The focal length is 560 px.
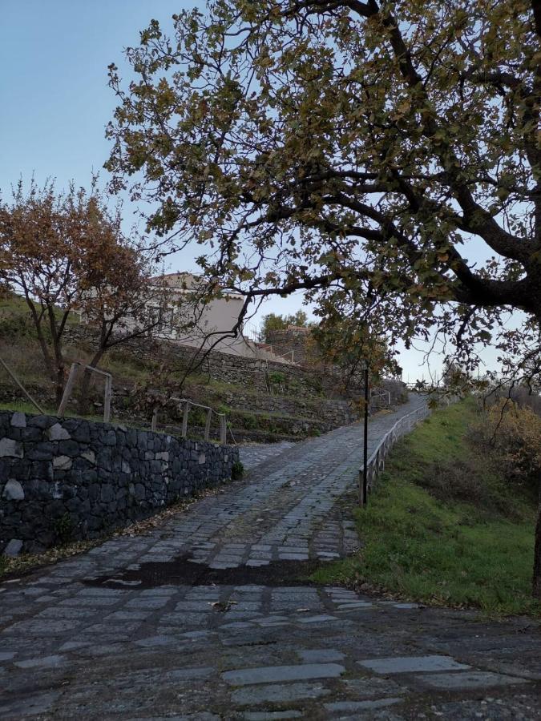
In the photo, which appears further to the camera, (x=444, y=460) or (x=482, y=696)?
(x=444, y=460)

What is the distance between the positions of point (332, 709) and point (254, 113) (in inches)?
257

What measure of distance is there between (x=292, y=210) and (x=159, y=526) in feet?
18.4

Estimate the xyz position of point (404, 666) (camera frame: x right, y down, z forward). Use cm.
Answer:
(75, 170, 313)

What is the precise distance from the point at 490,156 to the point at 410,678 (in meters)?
4.80

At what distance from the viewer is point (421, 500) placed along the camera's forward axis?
1412 centimetres

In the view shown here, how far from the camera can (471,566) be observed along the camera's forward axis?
7742 mm

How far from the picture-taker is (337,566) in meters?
7.21

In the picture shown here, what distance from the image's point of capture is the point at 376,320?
7.13 m

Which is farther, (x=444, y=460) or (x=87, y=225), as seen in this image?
(x=444, y=460)

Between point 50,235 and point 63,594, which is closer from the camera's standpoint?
point 63,594

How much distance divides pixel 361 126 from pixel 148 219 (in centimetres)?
304

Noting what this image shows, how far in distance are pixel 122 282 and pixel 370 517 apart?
948cm

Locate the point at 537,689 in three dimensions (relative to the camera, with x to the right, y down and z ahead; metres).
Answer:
(1.28, 1.58, 2.71)

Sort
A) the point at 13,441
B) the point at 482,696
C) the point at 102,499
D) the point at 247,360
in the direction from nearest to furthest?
the point at 482,696
the point at 13,441
the point at 102,499
the point at 247,360

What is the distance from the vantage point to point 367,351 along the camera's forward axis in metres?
6.76

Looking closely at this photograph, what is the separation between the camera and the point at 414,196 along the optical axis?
20.1 feet

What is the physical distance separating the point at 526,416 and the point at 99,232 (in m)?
19.5

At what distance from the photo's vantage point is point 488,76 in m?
6.51

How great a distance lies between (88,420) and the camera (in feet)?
26.3

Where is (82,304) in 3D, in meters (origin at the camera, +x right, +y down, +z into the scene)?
(-4.90, -1.47, 14.64)

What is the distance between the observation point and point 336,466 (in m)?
17.4

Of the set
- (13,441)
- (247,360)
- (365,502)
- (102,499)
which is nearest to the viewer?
(13,441)
